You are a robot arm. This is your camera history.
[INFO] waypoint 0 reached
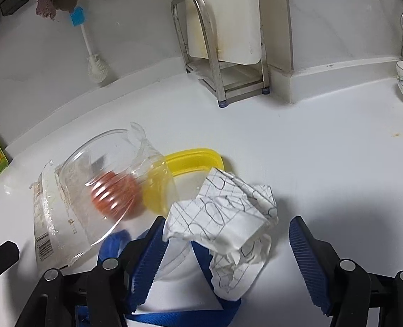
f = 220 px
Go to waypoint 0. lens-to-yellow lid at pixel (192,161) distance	0.208 m.
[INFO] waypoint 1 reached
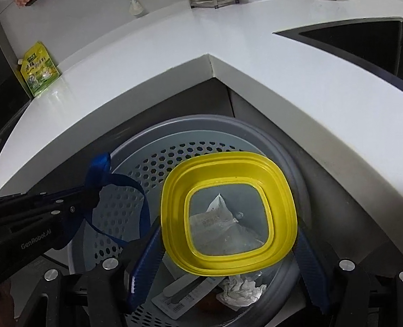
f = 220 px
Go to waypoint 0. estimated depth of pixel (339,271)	0.062 m.
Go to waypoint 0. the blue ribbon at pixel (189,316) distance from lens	0.101 m.
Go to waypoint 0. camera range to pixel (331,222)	0.137 m.
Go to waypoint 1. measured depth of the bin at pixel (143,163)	0.305 m.
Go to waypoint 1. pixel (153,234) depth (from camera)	0.099 m.
